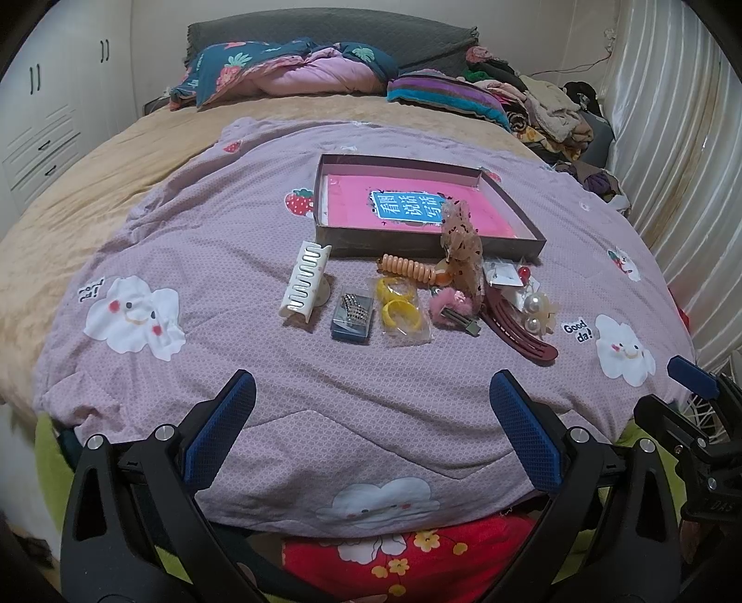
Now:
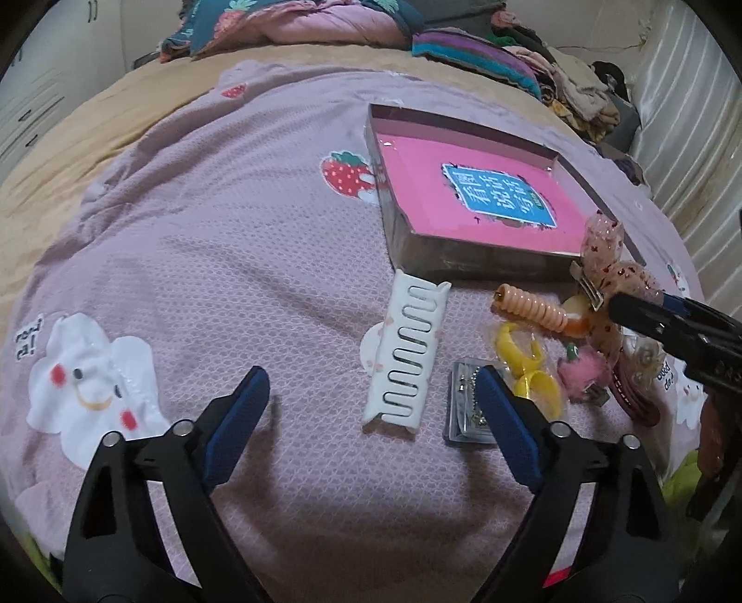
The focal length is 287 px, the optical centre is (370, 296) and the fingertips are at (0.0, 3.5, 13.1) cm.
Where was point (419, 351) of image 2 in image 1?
[309, 276]
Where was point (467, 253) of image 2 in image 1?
[359, 236]
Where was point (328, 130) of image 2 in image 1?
[295, 174]
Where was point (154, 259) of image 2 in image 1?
[183, 248]
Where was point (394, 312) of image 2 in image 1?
[298, 259]
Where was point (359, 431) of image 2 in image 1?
[281, 324]
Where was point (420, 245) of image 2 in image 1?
[323, 232]
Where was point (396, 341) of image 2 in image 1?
[298, 271]
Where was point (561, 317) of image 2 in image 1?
[429, 272]
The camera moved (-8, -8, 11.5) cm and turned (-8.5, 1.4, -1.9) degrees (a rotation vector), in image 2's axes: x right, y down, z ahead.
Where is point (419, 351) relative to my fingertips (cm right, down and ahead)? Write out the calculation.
In image 1: (309, 276)
Lens distortion: small
With the camera's turn undone = (309, 276) rotated by (8.5, -1.4, 1.9) degrees = (302, 230)
Shift in y = 230 − 351 = -121 px
Pixels from centre = 230 − 296 = -66 px
Depth = (focal length × move down − pixels from centre × move ahead) ÷ shift = (287 × (-8) − (-66) × 11.5) ÷ (-121) = (-2296 − (-759)) ÷ (-121) = -1537 ÷ (-121) = 12.7 cm
Right of the camera = (x − centre x) × depth ÷ focal length = (419 − 370) × 12.7 ÷ 287 = 2.2 cm
Down from the camera = (y − centre y) × depth ÷ focal length = (351 − 296) × 12.7 ÷ 287 = 2.4 cm
Offset = (right, down, depth) − fingertips = (2.2, 2.4, 12.7) − (0.0, 3.5, 13.1) = (2.2, -1.1, -0.4) cm
Between the fingers? maybe
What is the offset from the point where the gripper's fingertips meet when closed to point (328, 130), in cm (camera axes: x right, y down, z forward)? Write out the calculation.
In image 1: (295, 174)
Lens distortion: too large to triangulate
Depth by eye ≈ 27.9 cm
Right of the camera ≈ -4.7 cm
Down from the camera ≈ -18.5 cm
Offset = (right, down, depth) − fingertips = (-4.7, -18.5, 27.9) − (0.0, 3.5, 13.1) = (-4.7, -22.0, 14.8) cm
Between the fingers? no
